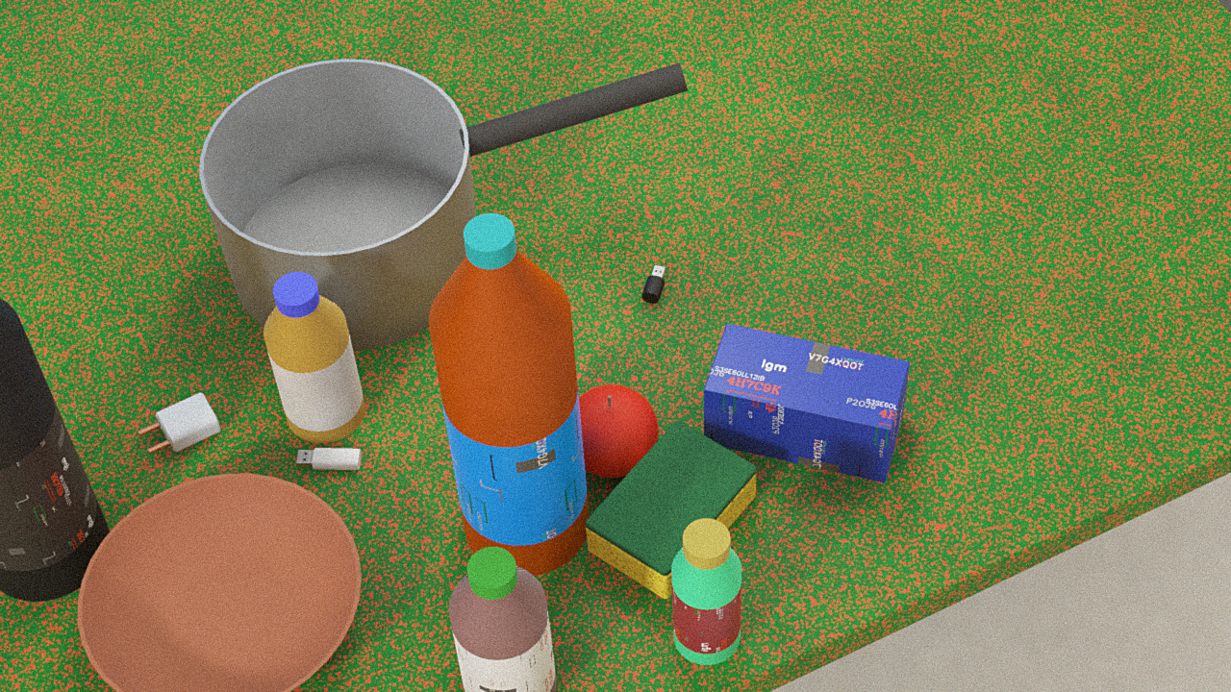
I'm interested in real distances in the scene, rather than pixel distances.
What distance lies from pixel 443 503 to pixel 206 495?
0.166 metres

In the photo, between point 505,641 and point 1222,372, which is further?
point 1222,372

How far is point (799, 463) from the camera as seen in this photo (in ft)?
4.782

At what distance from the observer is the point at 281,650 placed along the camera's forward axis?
1376mm

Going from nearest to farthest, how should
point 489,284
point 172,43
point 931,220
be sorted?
1. point 489,284
2. point 931,220
3. point 172,43

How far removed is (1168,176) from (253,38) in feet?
2.542

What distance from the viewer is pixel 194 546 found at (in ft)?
4.668

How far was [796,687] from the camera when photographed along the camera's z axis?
2404 mm

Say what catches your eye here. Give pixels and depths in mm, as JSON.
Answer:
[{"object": "bottle", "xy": [313, 361], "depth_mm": 1411}, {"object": "USB stick", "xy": [330, 458], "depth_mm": 1466}]

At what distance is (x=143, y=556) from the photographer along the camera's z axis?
140.9 centimetres

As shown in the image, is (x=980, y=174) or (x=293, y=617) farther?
(x=980, y=174)

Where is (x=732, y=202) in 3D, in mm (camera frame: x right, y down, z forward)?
(93, -114, 1617)

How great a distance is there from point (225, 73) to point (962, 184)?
2.053 feet

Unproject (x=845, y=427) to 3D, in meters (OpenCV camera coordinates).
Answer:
(0.159, 0.056, 1.407)

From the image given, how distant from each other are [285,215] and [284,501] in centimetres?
29.4

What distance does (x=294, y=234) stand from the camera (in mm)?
1608

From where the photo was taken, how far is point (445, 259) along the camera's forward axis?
1515mm

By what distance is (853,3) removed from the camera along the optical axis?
175.4cm
